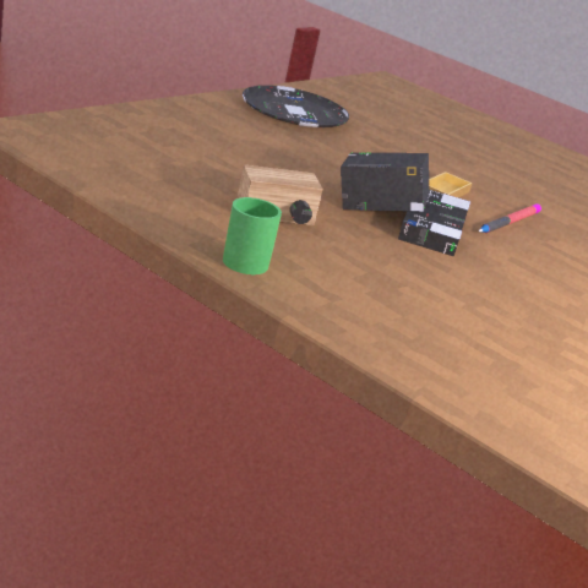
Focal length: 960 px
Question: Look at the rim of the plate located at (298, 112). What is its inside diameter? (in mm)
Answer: 140

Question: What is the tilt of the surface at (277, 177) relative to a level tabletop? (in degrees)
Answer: 0

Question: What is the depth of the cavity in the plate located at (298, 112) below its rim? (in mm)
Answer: 8

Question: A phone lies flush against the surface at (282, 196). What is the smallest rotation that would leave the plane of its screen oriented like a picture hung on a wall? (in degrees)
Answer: 0

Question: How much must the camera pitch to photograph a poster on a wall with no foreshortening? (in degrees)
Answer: 28

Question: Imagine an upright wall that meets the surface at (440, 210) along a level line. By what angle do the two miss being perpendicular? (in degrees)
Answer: 0

